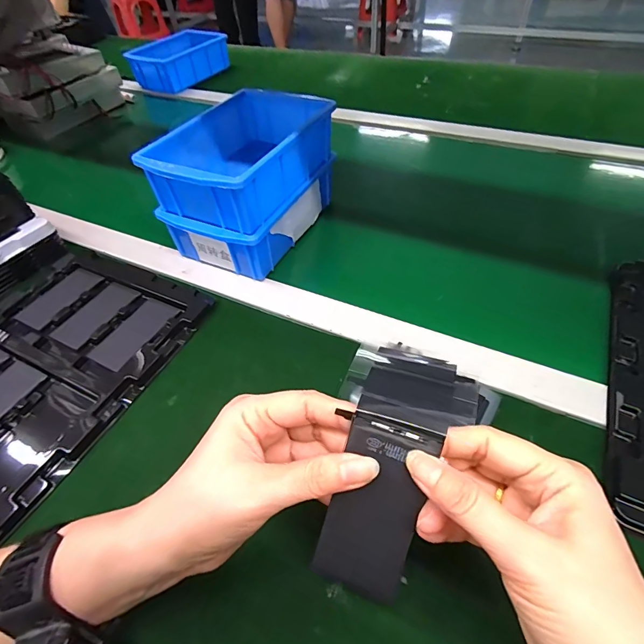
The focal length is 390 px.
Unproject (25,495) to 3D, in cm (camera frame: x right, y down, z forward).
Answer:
(-22.2, 13.0, 29.1)

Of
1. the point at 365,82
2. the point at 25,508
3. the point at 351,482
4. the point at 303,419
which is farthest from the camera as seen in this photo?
the point at 365,82

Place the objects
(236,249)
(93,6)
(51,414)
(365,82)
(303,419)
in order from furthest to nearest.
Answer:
(93,6) > (365,82) > (236,249) > (51,414) > (303,419)

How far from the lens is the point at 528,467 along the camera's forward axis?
0.176 meters

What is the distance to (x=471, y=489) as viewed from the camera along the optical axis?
6.47 inches

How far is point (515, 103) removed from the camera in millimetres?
681

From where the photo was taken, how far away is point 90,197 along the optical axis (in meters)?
0.762

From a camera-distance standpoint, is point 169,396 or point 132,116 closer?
point 169,396

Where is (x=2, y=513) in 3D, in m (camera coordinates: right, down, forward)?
(-0.229, 0.138, 0.280)

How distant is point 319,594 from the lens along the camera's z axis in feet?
0.812

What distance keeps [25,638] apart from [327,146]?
1.602 feet

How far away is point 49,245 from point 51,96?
399mm

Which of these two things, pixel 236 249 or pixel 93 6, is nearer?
pixel 236 249

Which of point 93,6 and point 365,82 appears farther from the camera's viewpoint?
point 93,6

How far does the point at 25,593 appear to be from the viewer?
0.610 ft

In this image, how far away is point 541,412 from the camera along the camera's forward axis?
1.050 feet

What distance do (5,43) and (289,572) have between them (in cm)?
100.8

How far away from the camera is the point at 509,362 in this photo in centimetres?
40.2

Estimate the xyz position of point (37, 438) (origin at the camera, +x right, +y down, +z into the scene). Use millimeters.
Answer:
(-237, 97, 324)

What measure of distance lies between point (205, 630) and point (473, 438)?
0.660ft

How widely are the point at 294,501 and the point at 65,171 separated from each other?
0.800 m

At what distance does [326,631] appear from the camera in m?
0.234

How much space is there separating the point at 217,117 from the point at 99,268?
24.1cm
